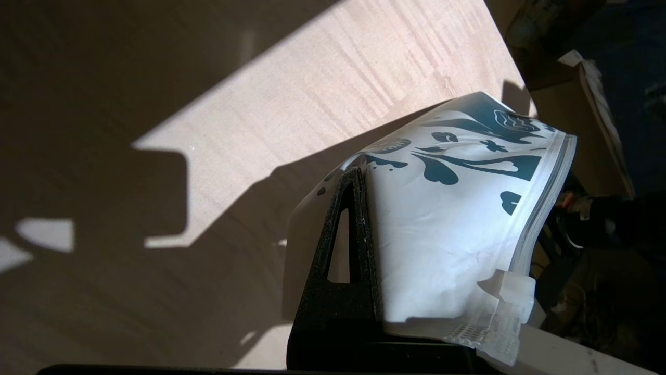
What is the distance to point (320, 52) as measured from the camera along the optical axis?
22.5 cm

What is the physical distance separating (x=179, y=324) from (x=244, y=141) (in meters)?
0.110

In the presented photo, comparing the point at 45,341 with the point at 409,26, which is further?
the point at 409,26

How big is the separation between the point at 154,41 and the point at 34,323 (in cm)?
15.1

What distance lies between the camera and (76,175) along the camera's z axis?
0.542 ft

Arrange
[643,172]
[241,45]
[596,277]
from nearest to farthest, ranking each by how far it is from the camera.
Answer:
1. [241,45]
2. [643,172]
3. [596,277]

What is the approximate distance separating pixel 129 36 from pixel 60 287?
0.131 meters

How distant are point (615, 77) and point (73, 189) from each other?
1.411m

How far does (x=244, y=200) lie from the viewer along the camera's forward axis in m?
0.203

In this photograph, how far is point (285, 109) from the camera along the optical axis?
215 millimetres

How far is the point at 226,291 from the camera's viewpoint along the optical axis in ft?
0.651

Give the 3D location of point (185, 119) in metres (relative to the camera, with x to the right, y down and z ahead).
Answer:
(-0.082, -0.041, 0.188)

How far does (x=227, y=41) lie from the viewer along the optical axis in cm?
19.8

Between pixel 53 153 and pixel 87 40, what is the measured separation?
0.058 meters

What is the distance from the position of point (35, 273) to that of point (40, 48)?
106 mm

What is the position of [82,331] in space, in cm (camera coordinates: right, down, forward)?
(-12.4, 6.9, 16.7)

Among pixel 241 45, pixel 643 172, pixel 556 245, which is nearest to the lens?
pixel 241 45

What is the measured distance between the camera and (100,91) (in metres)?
0.169

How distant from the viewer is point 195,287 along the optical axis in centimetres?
19.1

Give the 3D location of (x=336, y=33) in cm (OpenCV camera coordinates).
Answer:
(0.2, -10.8, 23.1)

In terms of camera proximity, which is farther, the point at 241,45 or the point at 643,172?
the point at 643,172

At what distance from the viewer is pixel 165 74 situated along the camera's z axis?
0.183 metres

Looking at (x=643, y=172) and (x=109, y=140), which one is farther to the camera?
(x=643, y=172)
